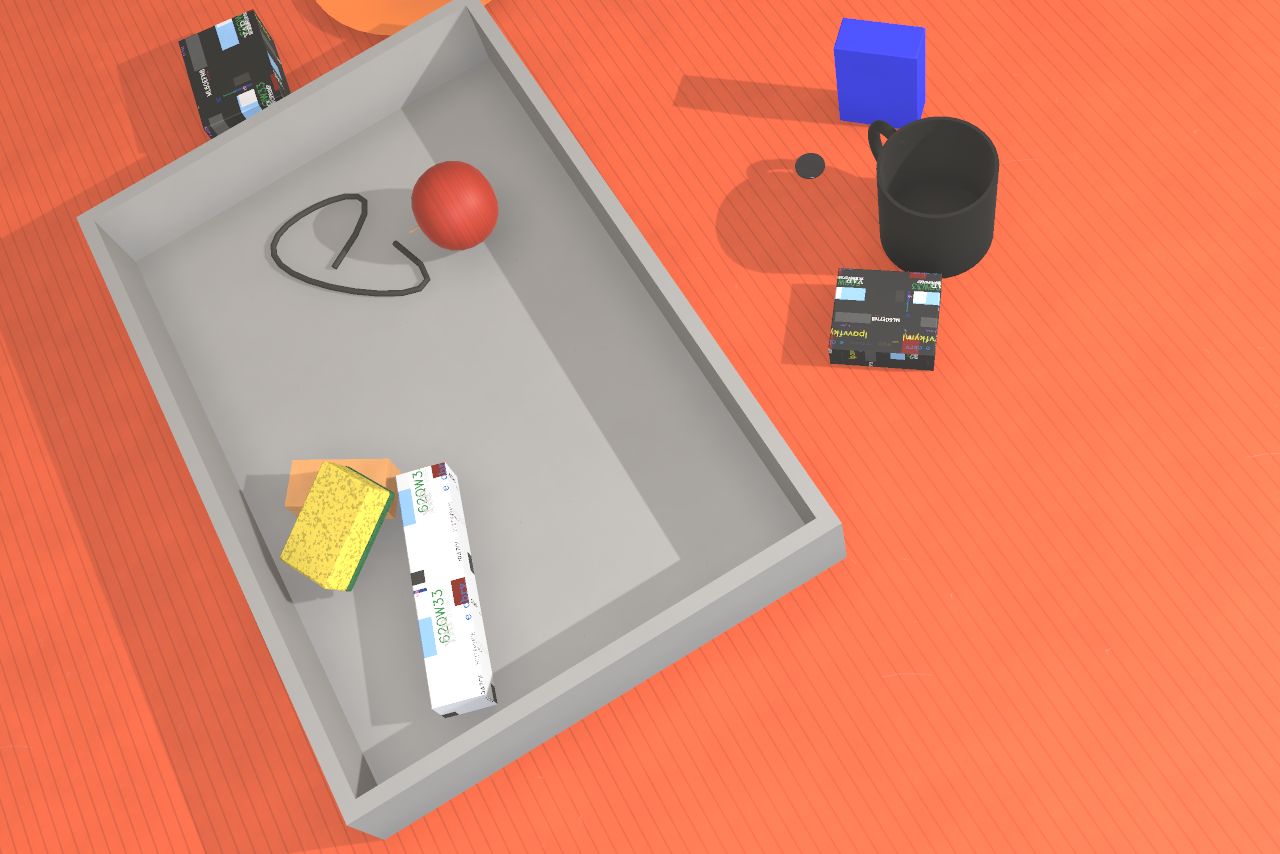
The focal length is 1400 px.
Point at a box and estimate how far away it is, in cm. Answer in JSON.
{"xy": [885, 319], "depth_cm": 109.2}
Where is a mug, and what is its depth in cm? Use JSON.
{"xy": [935, 184], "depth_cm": 116.0}
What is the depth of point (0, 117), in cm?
138.9
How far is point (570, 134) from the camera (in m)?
1.161
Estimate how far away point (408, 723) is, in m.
1.058
